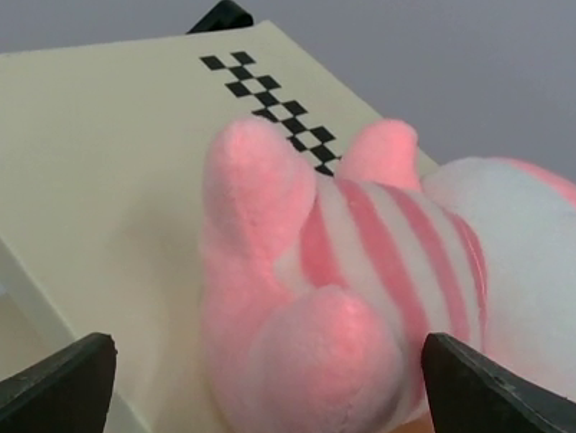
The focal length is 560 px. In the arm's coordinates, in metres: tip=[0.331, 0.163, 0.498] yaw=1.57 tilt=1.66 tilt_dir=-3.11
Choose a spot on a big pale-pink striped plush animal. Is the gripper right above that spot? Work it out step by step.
Big pale-pink striped plush animal: pixel (333, 275)
Going straight down, the gripper lands at: (263, 349)
Gap right in the image ≈ 0.014 m
Gap up in the image ≈ 0.017 m
Image right, in the arm's axes = (cos(yaw), sin(yaw)) = (cos(1.57), sin(1.57)) = (0.001, 1.000)
Image up, in the arm's axes = (-sin(yaw), cos(yaw)) = (-1.000, 0.001)
Move = gap right × image right + gap up × image up = 0.014 × (0.001, 1.000) + 0.017 × (-1.000, 0.001) = (-0.017, 0.014) m
New position = tip + move = (0.331, 0.163) + (-0.017, 0.014) = (0.314, 0.177) m
Length of the move = √((-0.017)² + 0.014²) = 0.022 m
Lined up (within 0.02 m)? 0.022 ≥ 0.02, so no
